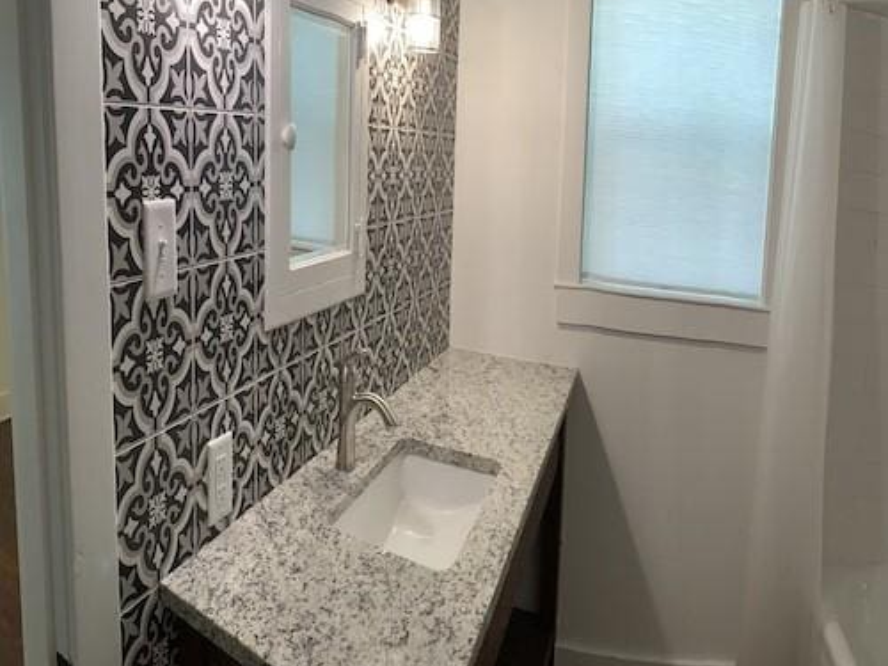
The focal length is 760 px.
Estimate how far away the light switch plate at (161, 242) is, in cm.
99.7
